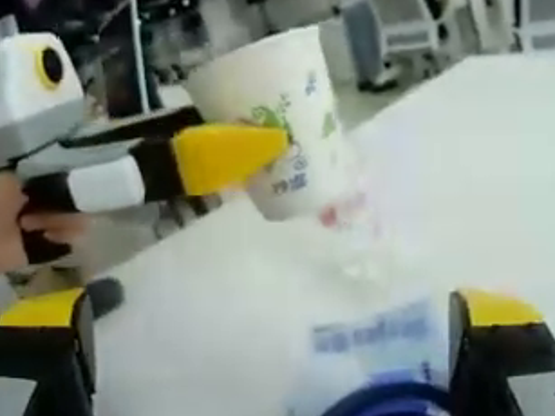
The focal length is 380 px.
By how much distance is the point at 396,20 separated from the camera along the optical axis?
251.6 cm

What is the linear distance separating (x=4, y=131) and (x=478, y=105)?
71.6cm

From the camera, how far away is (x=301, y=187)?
0.177 meters

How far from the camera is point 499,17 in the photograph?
386.3 cm

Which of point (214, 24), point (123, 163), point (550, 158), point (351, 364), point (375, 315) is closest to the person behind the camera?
point (123, 163)

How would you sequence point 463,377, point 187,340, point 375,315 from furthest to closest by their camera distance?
point 187,340 > point 375,315 > point 463,377

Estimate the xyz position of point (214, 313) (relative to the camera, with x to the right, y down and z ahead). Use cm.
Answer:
(-6.5, 11.4, 39.5)

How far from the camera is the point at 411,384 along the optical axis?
0.767 feet

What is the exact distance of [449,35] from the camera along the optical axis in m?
2.632

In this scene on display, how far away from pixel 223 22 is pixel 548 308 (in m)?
5.473

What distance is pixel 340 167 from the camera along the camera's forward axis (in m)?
0.184

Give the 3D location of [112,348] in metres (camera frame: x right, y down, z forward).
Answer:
(-0.176, 0.162, 0.378)

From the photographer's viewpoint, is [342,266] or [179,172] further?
[342,266]

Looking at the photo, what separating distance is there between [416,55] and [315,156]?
277.7cm

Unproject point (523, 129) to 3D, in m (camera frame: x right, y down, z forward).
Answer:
(0.377, -0.101, 0.493)

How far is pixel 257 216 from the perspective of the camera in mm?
559

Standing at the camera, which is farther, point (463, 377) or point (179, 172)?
point (179, 172)

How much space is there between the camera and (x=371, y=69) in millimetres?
3331

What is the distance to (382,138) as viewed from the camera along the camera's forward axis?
26.13 inches

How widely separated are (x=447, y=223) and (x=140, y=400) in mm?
355

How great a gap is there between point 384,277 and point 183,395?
21.4cm

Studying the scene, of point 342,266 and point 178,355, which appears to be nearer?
point 178,355

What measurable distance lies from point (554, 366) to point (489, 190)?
40.4 cm
